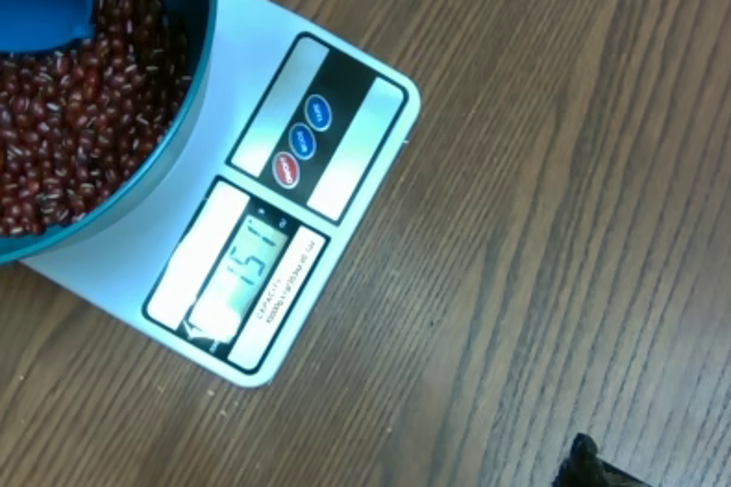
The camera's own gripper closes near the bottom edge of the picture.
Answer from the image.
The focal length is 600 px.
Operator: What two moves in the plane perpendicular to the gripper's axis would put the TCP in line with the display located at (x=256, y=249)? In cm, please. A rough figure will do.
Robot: left: 1 cm / down: 3 cm
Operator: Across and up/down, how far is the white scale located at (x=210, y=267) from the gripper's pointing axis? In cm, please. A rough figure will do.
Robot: left: 3 cm / down: 4 cm
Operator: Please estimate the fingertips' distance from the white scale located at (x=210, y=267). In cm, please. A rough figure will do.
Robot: 16 cm
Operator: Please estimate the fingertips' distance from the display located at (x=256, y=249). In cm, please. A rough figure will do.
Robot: 16 cm
